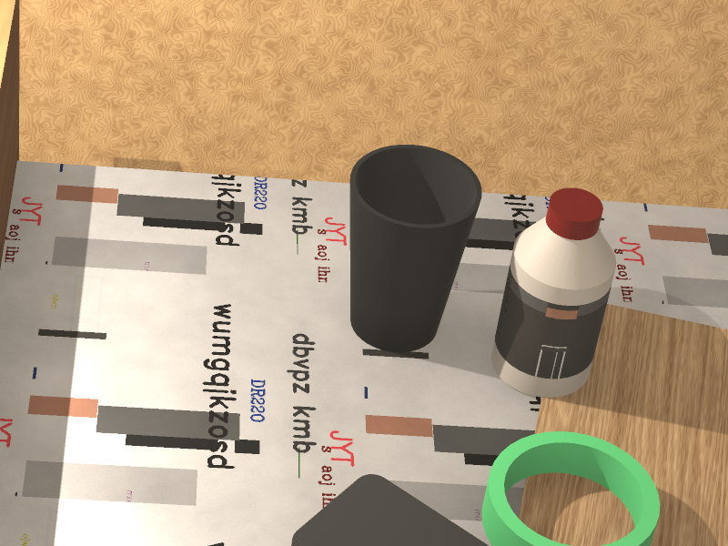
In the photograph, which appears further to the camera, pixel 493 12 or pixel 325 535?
pixel 493 12

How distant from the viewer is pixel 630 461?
3.757 feet

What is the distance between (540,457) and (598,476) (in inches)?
1.37

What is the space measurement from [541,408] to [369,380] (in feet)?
0.329

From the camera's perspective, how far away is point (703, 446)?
1195 millimetres

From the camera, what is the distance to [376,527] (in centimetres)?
110.9

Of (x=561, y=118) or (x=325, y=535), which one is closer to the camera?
(x=325, y=535)

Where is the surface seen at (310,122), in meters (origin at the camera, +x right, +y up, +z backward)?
(-0.039, 0.111, -1.547)

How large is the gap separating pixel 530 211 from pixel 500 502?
0.285m

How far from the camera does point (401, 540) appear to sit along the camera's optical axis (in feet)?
3.624

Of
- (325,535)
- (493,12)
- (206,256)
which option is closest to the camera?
(325,535)

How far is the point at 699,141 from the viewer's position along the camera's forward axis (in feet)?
5.148

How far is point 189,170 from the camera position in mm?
1573

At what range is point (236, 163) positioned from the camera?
157.0cm

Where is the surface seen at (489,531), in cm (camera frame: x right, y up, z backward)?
(6.7, -13.9, -112.0)

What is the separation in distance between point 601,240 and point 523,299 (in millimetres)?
55

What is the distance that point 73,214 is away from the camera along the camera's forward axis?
50.86 inches

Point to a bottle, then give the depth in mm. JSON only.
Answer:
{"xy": [555, 298], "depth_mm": 1163}
